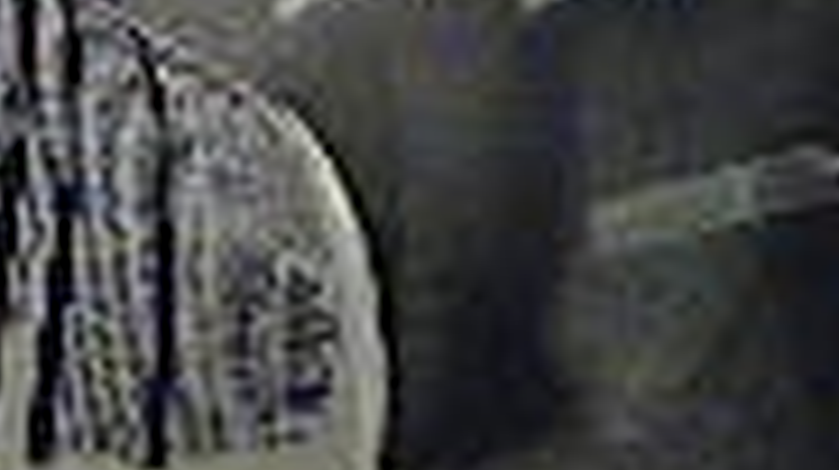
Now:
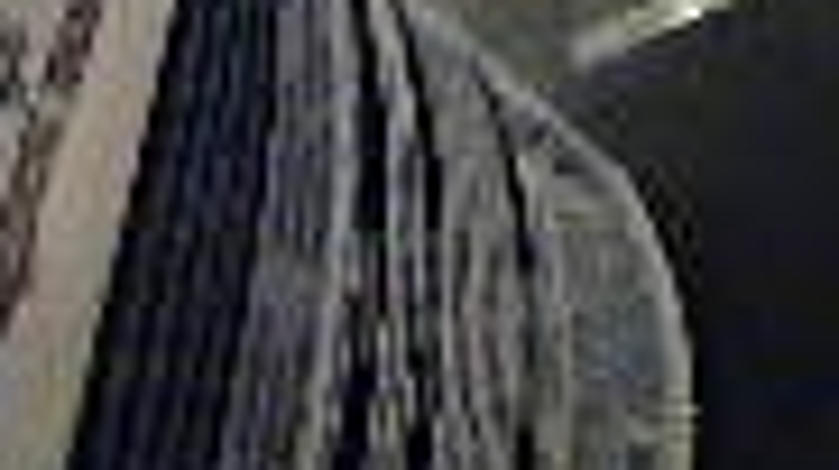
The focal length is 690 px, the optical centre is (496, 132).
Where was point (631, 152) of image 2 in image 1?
[323, 83]
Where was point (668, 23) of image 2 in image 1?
out of view
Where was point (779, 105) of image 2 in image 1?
[446, 38]
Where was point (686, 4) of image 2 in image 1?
out of view
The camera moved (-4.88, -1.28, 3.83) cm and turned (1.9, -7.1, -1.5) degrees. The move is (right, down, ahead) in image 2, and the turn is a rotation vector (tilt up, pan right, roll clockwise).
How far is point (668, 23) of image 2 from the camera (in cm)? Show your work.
Match in image 1: out of view, so can't triangulate
Estimated depth ~ 16.1 cm
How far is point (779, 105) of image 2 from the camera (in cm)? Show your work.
Match in image 1: (446, 38)
Lens distortion: too large to triangulate
Estimated depth ~ 13.7 cm
